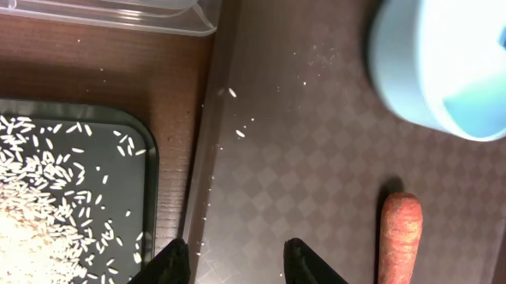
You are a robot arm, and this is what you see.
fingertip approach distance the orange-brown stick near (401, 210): 94 millimeters
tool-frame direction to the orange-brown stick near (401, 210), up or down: down
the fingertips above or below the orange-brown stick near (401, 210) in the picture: below
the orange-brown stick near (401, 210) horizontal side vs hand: right
